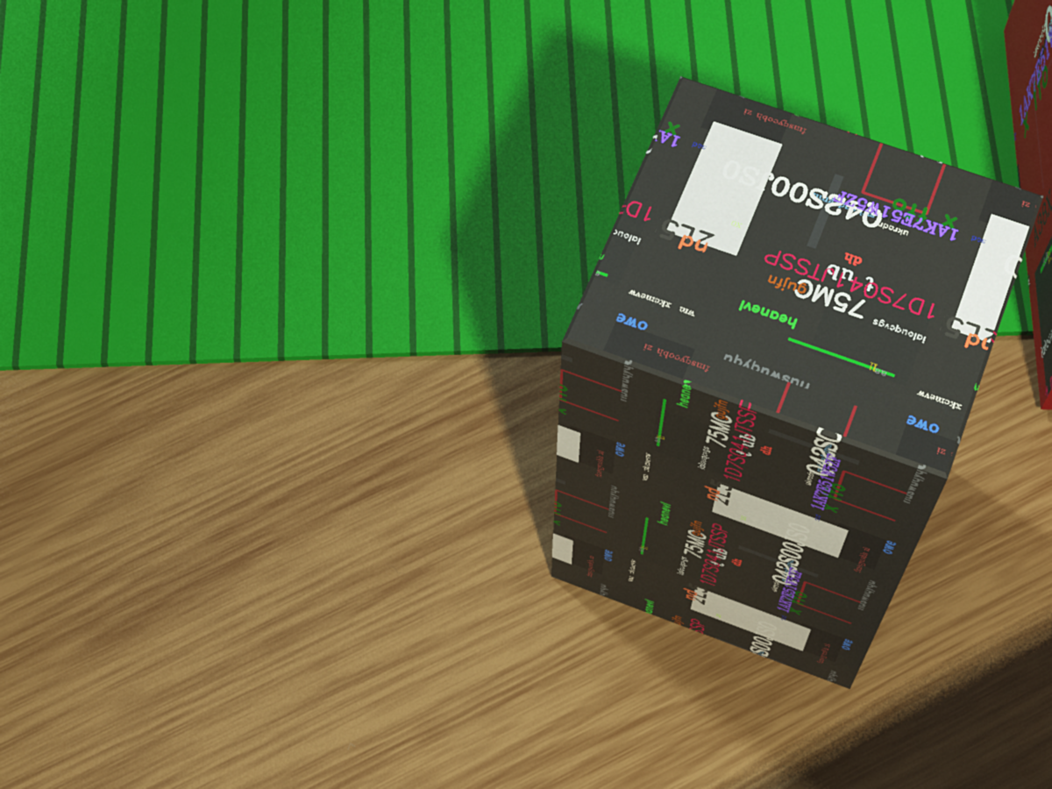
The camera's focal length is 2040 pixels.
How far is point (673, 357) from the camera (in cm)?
39.9
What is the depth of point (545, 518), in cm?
52.2
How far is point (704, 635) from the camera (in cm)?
50.8
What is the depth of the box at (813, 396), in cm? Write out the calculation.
True size: about 7.9 cm
Edge pixels: (574, 315), (958, 446)
Apparent size = sqrt((958 - 574)^2 + (446 - 315)^2) = 406 px
Distance = focal length * true size / apparent size = 2040 * 7.9 / 406 = 39.7 cm
